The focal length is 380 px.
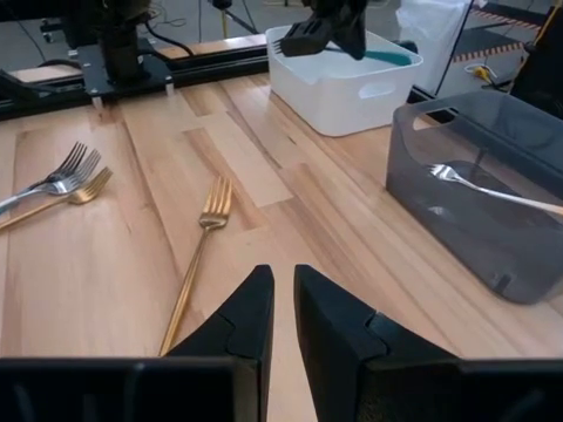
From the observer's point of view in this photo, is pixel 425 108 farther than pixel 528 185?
No

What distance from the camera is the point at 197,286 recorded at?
306 millimetres

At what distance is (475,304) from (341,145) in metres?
0.238

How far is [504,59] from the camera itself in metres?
2.996

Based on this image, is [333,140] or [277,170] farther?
[333,140]

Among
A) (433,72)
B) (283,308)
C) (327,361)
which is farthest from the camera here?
(433,72)

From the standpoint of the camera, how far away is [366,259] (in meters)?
0.338

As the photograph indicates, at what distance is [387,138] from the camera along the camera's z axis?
49.2 centimetres

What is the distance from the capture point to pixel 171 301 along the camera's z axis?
29.4 cm

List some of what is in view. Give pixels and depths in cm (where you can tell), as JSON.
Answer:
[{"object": "silver tines", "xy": [278, 47]}, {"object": "gold fork", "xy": [202, 239], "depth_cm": 34.2}]

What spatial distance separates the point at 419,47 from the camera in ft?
7.020

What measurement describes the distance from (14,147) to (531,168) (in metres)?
0.602

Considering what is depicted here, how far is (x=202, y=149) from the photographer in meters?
0.456

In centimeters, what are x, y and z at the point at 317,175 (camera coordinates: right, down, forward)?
(3.9, -4.0, 42.6)

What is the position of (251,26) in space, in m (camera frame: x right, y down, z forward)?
(-0.255, -1.544, 3.164)

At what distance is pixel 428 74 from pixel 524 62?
1.568ft

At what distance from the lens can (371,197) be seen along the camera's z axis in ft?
1.320
